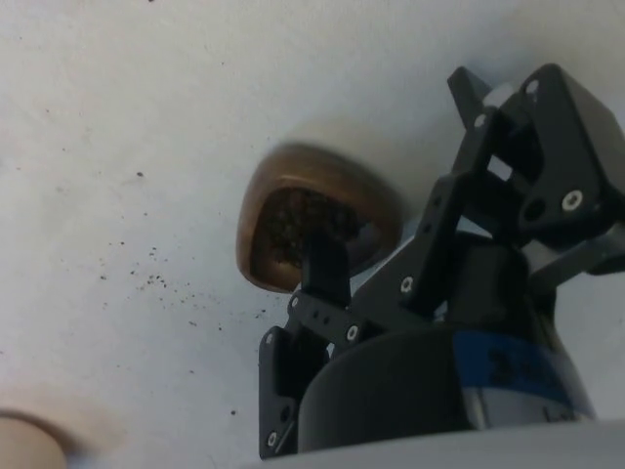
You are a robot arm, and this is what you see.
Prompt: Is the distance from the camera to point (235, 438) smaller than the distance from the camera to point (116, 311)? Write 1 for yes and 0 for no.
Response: 0

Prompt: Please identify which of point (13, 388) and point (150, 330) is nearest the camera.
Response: Point (150, 330).

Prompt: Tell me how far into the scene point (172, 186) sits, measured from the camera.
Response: It's about 0.30 m away.

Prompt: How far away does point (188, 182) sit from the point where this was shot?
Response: I'd say 0.30 m.

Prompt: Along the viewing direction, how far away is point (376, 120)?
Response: Around 0.26 m.

